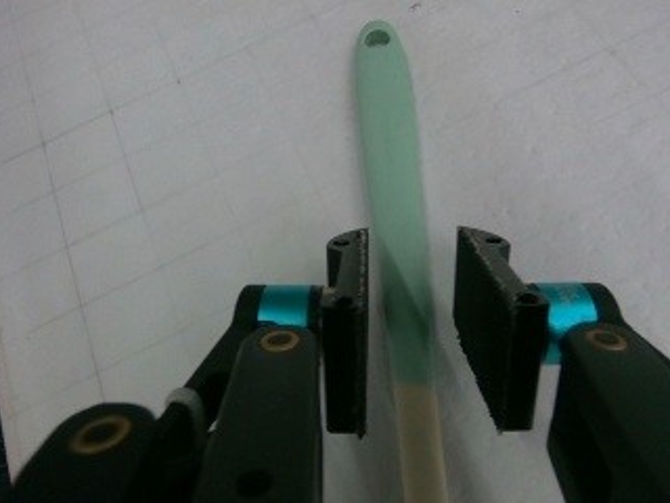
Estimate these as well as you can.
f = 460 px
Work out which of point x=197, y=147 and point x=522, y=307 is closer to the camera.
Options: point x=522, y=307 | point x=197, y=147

point x=522, y=307

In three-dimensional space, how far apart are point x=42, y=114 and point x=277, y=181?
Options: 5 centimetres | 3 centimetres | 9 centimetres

9 centimetres

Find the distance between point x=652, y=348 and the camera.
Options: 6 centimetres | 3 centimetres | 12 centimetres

6 centimetres

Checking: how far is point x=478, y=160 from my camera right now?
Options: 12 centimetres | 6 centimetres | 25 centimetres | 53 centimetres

12 centimetres

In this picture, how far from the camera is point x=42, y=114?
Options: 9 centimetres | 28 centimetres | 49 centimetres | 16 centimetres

16 centimetres

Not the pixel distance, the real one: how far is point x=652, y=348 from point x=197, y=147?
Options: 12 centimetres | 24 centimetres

12 centimetres

